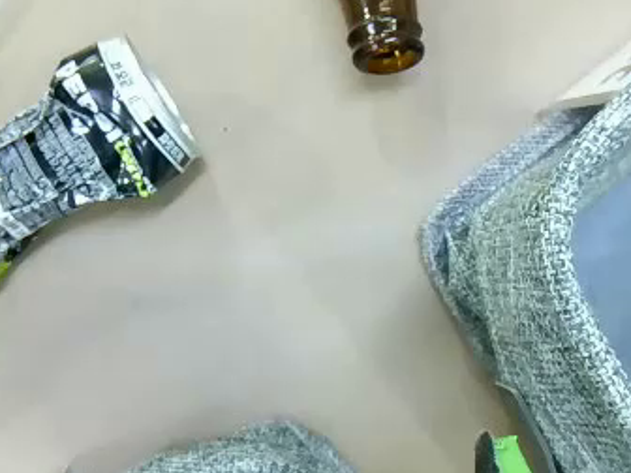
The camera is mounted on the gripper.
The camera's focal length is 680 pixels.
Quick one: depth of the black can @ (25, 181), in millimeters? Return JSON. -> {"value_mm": 223}
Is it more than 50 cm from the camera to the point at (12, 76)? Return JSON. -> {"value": false}
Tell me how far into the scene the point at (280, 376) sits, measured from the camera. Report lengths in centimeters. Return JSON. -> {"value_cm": 24.6}
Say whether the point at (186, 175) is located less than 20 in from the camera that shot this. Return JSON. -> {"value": true}
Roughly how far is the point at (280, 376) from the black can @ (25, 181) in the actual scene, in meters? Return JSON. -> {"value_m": 0.116}
